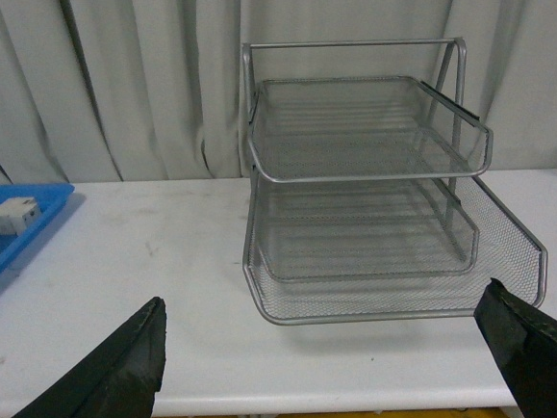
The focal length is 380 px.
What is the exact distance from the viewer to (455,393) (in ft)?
1.192

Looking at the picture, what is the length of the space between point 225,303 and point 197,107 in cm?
36.7

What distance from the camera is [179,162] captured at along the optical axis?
729 millimetres

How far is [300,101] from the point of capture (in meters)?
0.681

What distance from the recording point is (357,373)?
0.383 m

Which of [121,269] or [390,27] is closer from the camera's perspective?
[121,269]

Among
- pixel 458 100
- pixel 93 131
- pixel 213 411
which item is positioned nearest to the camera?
pixel 213 411

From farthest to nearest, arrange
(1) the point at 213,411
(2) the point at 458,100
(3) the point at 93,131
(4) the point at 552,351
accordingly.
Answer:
1. (3) the point at 93,131
2. (2) the point at 458,100
3. (1) the point at 213,411
4. (4) the point at 552,351

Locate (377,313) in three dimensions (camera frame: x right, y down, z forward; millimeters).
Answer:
(83, 87, 319)

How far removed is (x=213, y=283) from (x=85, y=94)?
408mm

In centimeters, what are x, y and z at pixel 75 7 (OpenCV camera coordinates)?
(-30.6, -30.4, 57.3)

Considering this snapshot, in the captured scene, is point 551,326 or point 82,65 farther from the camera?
point 82,65

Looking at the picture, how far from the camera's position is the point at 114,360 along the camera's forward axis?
7.4cm

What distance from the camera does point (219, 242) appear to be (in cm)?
58.5

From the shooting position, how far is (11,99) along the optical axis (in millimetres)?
657

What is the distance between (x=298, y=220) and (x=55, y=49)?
18.75 inches

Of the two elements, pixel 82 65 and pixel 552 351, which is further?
pixel 82 65

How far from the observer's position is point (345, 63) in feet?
2.129

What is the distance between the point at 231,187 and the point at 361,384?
45.4cm

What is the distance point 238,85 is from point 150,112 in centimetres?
16.6

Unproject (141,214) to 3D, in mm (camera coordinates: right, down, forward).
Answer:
(-237, 9, 662)

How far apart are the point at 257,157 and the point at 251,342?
20.2cm

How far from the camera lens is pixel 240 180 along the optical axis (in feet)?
2.483
